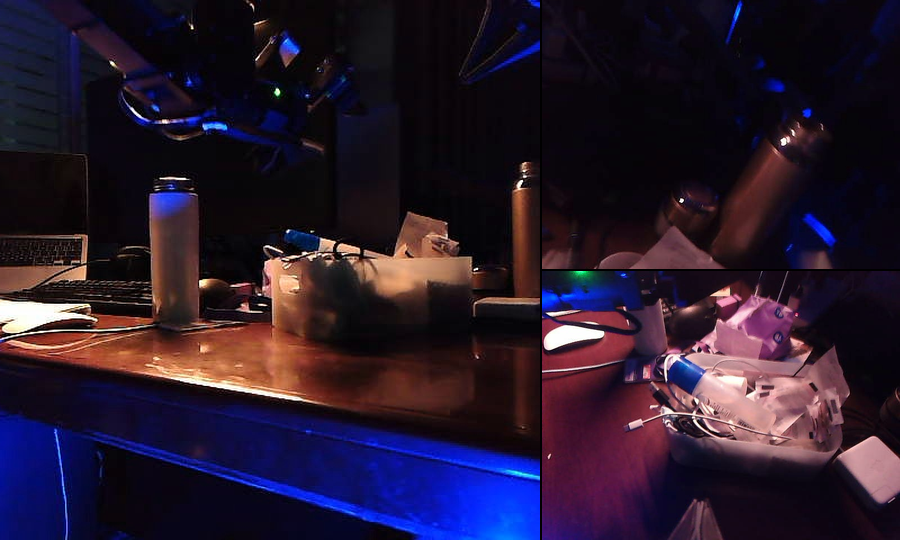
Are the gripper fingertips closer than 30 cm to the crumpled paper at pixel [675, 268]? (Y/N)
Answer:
Y
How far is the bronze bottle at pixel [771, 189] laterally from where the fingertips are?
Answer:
6.4 cm to the right
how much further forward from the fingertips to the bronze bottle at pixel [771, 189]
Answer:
23.3 cm
